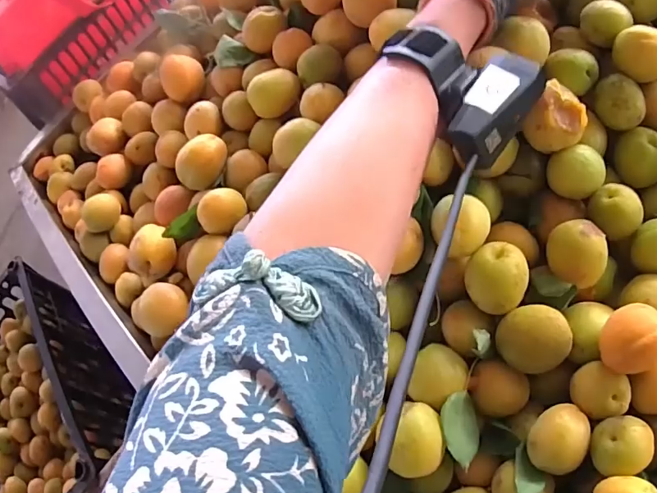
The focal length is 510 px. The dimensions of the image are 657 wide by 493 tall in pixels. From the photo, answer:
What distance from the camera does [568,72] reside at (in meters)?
0.327

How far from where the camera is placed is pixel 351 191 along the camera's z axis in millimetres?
224

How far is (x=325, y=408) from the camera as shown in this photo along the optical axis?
174mm

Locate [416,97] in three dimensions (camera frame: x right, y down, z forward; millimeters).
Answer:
(45, -80, 259)

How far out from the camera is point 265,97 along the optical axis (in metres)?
0.433

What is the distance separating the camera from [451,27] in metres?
0.289

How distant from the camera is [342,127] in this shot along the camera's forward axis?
245mm

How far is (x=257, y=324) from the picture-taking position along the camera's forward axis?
0.574 ft

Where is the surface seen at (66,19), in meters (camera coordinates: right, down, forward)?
(-0.364, -0.315, 0.573)

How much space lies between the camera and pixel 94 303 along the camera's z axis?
454mm

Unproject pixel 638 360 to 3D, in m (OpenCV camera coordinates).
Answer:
(0.180, 0.063, 0.249)

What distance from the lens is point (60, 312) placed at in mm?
858
